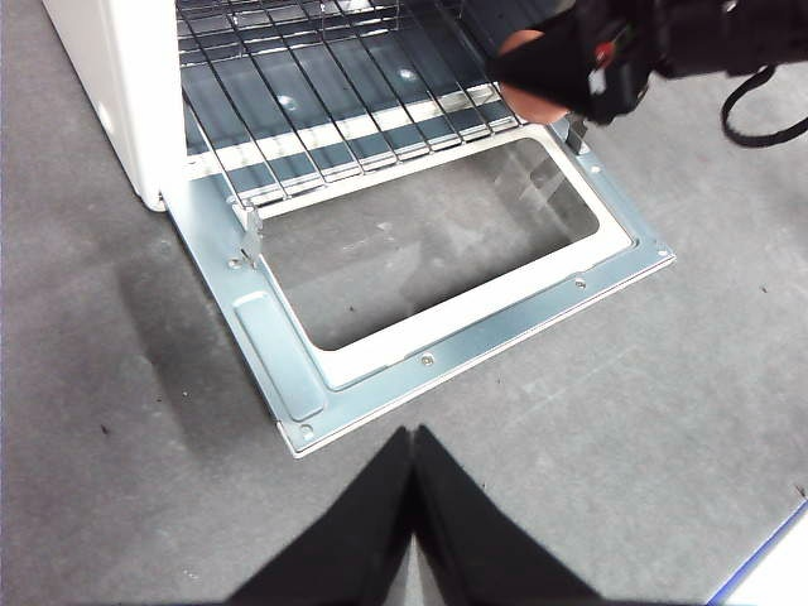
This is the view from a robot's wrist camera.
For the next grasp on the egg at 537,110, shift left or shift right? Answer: That's right.
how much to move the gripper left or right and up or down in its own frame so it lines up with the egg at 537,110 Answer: Go 8 cm to the right and 6 cm up.
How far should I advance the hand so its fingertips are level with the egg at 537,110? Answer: It's 28 cm.
